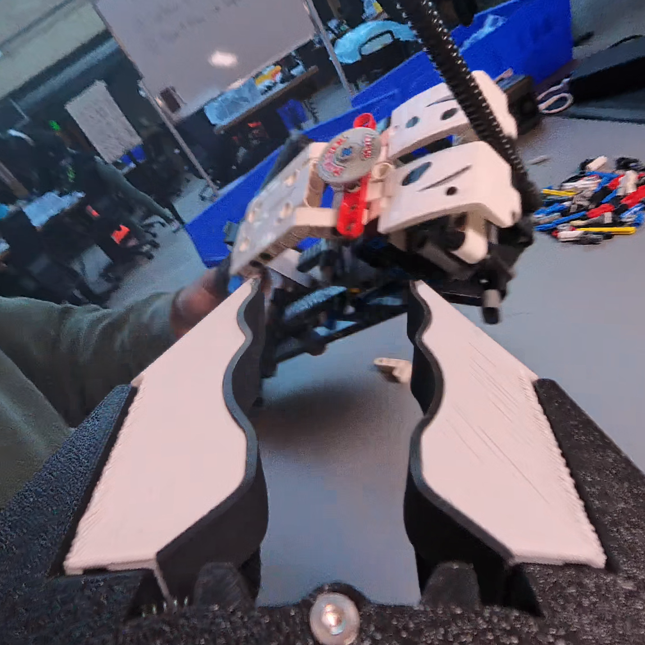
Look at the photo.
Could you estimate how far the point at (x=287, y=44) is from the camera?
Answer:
239.3 centimeters.
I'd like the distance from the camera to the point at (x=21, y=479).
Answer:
30.2 centimeters.
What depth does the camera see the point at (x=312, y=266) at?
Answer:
23.7 centimeters.
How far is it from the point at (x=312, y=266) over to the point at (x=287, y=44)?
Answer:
259.0 centimeters.
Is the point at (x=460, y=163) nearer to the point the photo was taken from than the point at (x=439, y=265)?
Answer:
Yes.
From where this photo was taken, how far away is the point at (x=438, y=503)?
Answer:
6.8 centimeters.
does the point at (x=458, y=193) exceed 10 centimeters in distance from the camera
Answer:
Yes.
